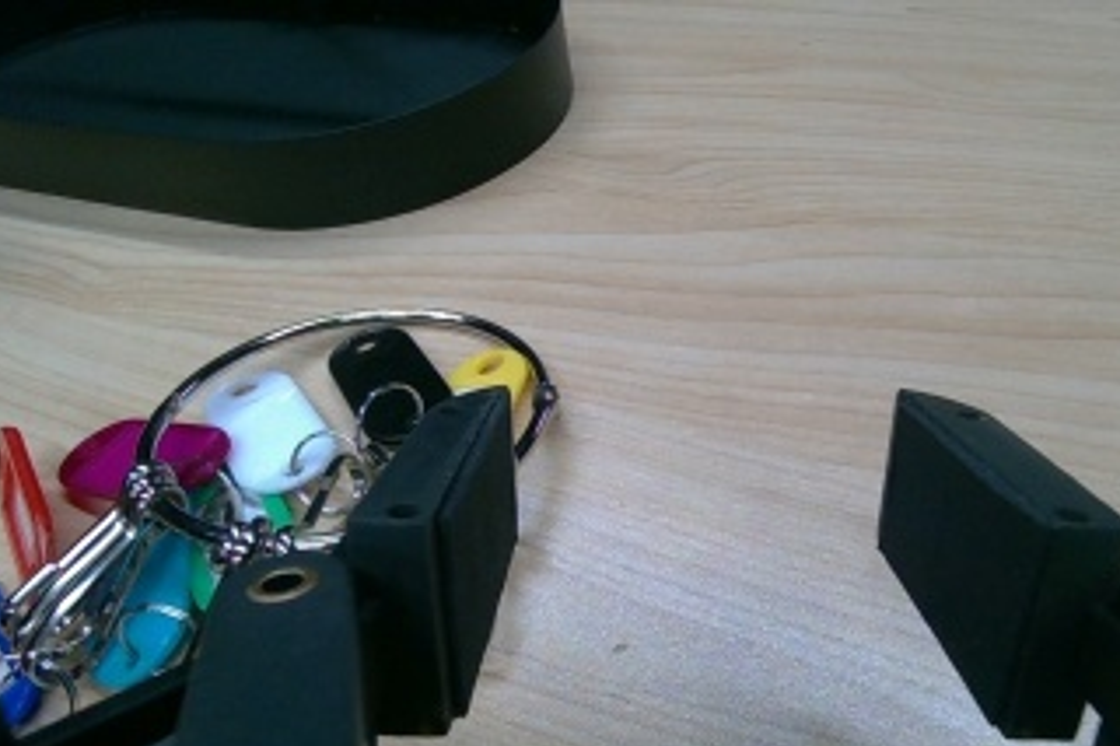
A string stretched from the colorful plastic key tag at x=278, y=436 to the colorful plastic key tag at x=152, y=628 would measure 1.8 inches.
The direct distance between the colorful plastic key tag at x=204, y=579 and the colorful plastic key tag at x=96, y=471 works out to 1.8 inches.
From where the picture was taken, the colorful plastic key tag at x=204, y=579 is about 5.7 inches away.
